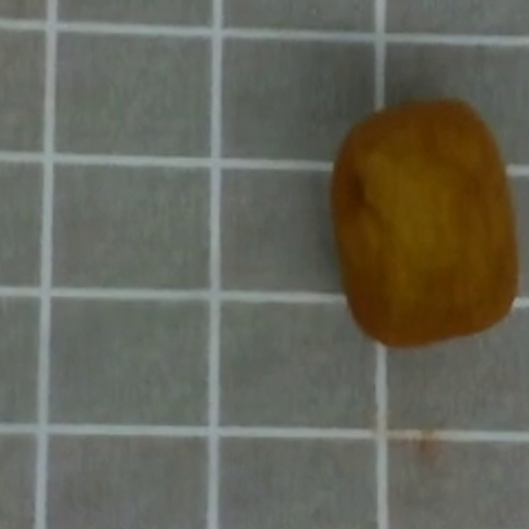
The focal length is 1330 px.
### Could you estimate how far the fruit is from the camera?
35.6 cm

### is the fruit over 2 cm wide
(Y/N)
Y

